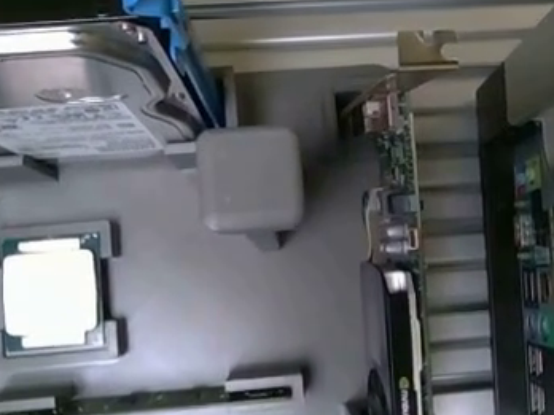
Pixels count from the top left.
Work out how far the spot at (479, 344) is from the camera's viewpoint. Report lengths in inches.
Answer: Its depth is about 12.1 inches.
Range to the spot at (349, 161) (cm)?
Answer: I'd estimate 31.5 centimetres.
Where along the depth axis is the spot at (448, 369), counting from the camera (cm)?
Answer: The spot at (448, 369) sits about 30.7 centimetres away.
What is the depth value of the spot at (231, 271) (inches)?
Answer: 12.3 inches.
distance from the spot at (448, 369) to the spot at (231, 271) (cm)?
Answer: They're about 12.0 centimetres apart.
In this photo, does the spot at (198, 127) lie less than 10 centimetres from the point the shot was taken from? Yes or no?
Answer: no
